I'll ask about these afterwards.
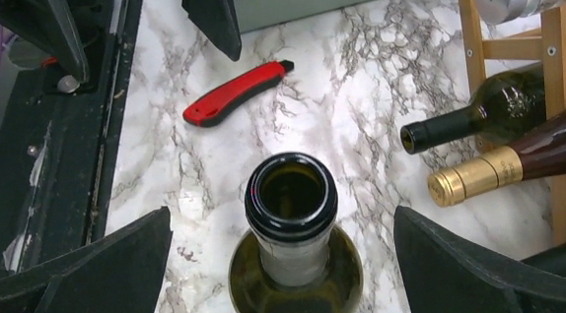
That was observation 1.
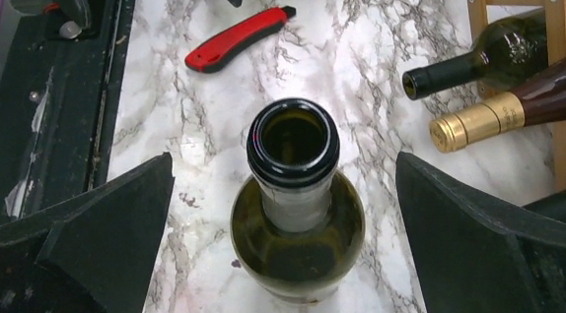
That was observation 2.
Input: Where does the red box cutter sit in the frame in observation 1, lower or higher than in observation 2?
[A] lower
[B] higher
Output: [A] lower
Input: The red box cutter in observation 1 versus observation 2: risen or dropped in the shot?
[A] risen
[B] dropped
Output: [B] dropped
